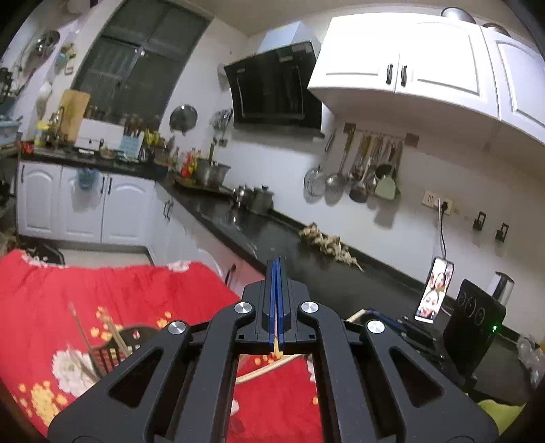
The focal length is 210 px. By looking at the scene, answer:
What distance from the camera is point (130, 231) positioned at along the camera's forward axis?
1.470 m

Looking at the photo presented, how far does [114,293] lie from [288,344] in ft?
1.888

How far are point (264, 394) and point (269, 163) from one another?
1.362 metres

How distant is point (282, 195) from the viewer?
1.353m

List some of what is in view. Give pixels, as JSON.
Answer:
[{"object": "dark slatted holder", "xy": [109, 351]}]

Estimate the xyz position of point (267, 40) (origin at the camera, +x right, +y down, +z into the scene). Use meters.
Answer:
(-0.034, -1.309, 1.151)

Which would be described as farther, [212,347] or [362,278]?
[362,278]

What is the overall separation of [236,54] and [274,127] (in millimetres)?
1550

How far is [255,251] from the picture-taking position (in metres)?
0.675

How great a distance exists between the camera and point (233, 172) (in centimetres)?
172.6

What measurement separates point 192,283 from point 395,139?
1.107 metres

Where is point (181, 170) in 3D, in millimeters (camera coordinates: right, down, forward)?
(-841, -426, 1780)

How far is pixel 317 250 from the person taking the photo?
93.3 cm

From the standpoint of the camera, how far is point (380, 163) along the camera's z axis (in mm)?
922

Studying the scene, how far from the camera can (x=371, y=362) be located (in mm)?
51

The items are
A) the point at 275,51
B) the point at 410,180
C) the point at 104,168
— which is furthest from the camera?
the point at 104,168

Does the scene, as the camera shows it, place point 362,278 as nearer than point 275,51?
Yes

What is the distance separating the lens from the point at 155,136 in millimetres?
1737
